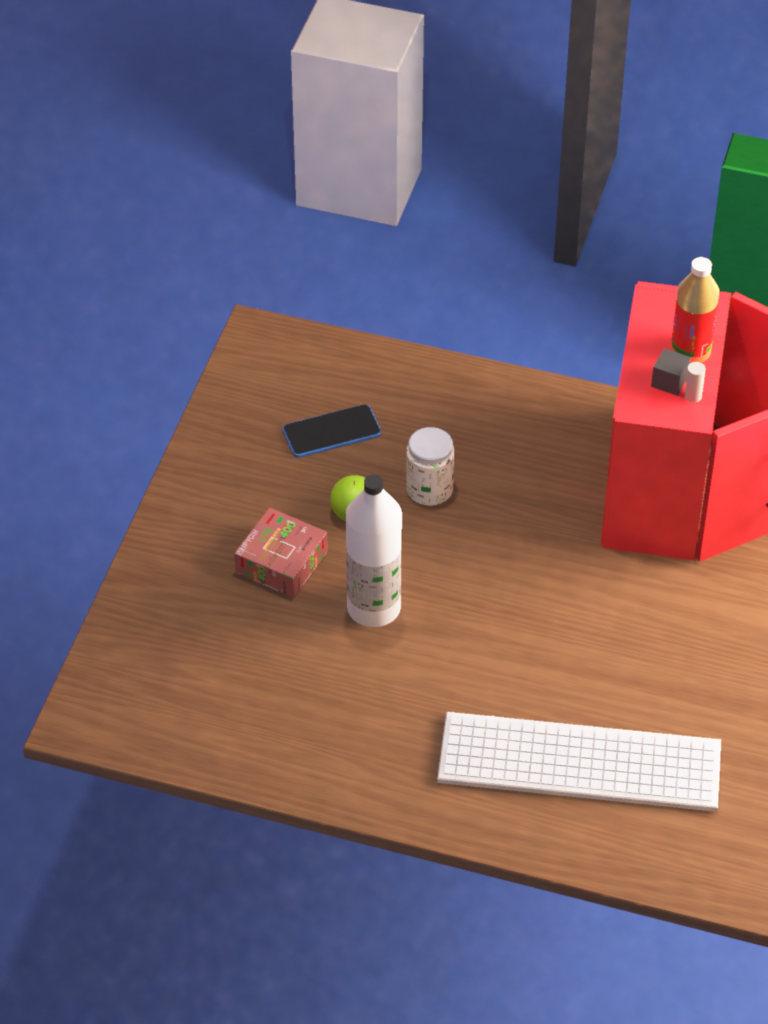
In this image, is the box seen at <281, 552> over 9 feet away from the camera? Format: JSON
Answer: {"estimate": true}
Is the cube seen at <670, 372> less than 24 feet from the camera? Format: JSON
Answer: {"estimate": true}
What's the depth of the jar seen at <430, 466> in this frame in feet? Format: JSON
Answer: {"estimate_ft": 14.3}
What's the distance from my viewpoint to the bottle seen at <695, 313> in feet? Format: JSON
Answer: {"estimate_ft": 13.5}
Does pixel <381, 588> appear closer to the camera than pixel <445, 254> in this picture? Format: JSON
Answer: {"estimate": true}
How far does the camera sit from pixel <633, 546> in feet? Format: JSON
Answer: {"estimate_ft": 14.3}
